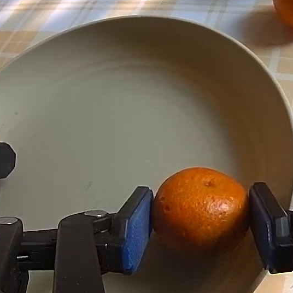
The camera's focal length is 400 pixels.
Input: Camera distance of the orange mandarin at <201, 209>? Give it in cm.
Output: 12.6 centimeters
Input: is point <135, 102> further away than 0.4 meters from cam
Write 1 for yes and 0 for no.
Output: 0
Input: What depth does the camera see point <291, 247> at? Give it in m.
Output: 0.095 meters
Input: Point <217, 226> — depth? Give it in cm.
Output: 12.5 centimeters
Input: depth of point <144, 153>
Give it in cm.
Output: 20.7 centimeters
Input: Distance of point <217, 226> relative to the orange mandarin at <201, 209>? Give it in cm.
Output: 0.7 centimeters
